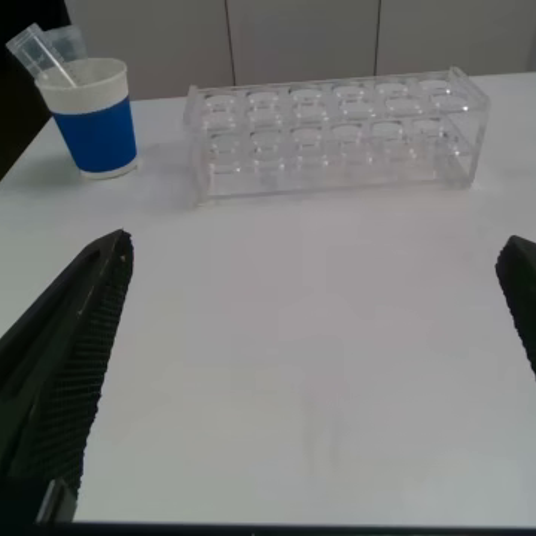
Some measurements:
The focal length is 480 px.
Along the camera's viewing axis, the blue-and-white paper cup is 40.5 centimeters out.
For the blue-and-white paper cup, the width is 6.4 centimeters.
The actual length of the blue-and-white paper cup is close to 10.7 centimeters.
